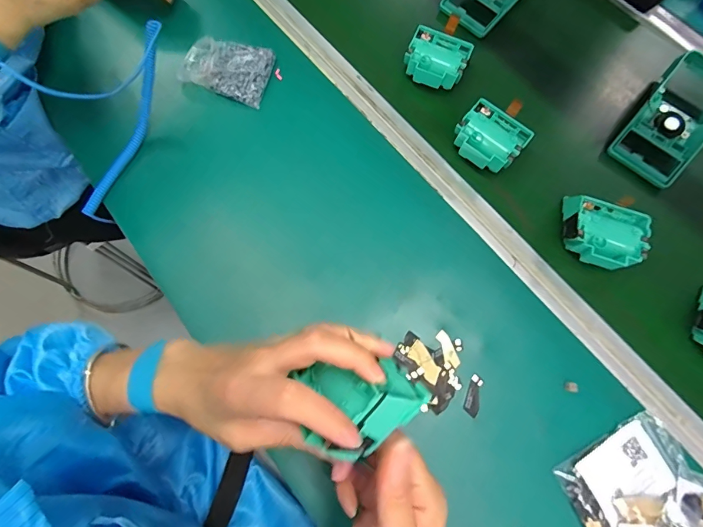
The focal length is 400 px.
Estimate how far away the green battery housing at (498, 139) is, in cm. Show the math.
Endpoints: (462, 117), (517, 157)
Actual size ~ 7.9 cm
Size in the image = sqrt((517 - 462)**2 + (157 - 117)**2) = 68 px
Depth = focal length * actual size / size in the image = 400 * 7.9 / 68 = 46.5 cm
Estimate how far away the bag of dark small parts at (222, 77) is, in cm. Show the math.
Endpoints: (188, 51), (269, 81)
Actual size ~ 10.5 cm
Size in the image = sqrt((269 - 188)**2 + (81 - 51)**2) = 86 px
Depth = focal length * actual size / size in the image = 400 * 10.5 / 86 = 48.8 cm
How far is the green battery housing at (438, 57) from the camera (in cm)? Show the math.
Endpoints: (407, 49), (464, 70)
Actual size ~ 7.7 cm
Size in the image = sqrt((464 - 407)**2 + (70 - 49)**2) = 61 px
Depth = focal length * actual size / size in the image = 400 * 7.7 / 61 = 50.5 cm
